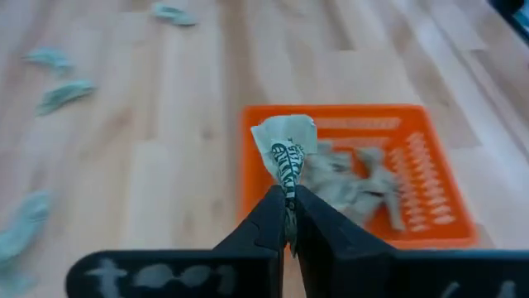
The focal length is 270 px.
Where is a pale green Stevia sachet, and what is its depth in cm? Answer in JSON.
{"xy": [78, 88], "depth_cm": 28.4}
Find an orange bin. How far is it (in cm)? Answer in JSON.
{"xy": [392, 127], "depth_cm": 23.7}
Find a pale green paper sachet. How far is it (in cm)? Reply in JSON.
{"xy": [285, 135], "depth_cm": 12.4}
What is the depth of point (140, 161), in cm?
25.4
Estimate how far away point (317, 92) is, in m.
0.303
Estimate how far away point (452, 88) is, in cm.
31.1
